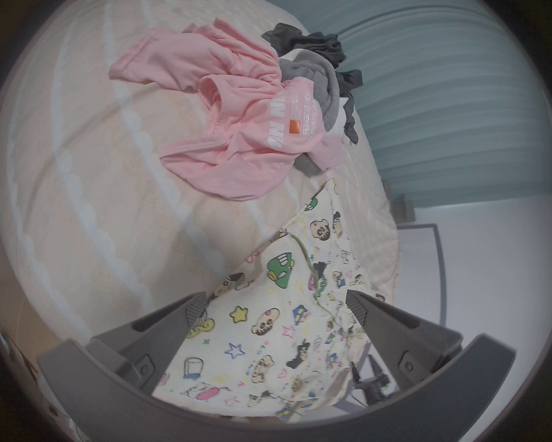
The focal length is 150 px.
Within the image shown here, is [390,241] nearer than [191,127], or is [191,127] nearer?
[191,127]

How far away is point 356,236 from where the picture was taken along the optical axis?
1.439ft

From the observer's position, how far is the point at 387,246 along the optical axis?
0.651 meters

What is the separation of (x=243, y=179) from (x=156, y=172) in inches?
3.52

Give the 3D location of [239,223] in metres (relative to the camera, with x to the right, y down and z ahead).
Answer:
(-0.042, 0.003, 0.173)

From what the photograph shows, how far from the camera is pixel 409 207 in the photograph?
1191 mm

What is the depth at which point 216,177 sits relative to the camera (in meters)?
0.139

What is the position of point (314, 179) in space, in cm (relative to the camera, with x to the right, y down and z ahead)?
(8.0, -8.4, 28.8)

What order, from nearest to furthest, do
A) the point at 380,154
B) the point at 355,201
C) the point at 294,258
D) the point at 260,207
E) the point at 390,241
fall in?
the point at 260,207
the point at 294,258
the point at 355,201
the point at 390,241
the point at 380,154

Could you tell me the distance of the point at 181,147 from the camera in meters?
0.112

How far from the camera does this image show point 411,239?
980 millimetres

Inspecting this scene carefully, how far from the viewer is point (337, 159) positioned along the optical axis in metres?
0.265

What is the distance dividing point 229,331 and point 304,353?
187 mm

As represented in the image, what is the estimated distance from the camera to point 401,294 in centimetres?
73.1

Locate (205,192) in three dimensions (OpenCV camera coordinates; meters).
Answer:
(-0.074, -0.030, 0.147)

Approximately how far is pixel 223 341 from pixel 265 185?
195 mm

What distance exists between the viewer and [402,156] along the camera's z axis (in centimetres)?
102.1

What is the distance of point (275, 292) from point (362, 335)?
0.577 meters

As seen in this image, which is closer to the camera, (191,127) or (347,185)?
(191,127)

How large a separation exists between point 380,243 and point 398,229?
0.837 metres

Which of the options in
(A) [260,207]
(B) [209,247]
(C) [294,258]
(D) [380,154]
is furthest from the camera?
(D) [380,154]

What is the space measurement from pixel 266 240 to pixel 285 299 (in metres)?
0.096

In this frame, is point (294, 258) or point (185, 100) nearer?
point (185, 100)
